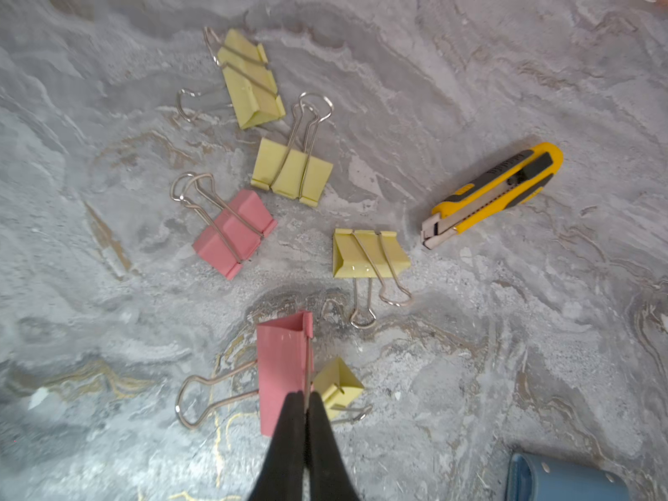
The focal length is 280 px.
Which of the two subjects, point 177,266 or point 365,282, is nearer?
point 177,266

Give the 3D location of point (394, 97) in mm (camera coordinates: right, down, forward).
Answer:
(50, -122, 244)

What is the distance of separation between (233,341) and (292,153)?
129 mm

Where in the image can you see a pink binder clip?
(283, 377)

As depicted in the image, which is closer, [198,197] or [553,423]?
[198,197]

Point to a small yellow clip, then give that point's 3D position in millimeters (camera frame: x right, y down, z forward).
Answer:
(337,384), at (1, 80, 182)

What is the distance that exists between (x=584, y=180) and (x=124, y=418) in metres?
0.441

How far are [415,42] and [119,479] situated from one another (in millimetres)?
380

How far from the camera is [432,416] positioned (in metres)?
0.239

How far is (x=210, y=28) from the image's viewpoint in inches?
7.78

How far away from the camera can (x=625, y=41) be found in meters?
0.342

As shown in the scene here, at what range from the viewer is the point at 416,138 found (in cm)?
24.8

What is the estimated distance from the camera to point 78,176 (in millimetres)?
165

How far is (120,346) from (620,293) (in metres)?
0.448

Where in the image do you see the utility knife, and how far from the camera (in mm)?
(493, 195), 248 mm

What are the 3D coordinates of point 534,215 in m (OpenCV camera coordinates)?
(0.186, -0.031, 0.285)

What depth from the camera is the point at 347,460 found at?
0.217 ft

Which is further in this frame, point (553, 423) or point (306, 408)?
point (553, 423)

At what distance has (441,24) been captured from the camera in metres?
0.264

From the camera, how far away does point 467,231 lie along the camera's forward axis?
0.852ft
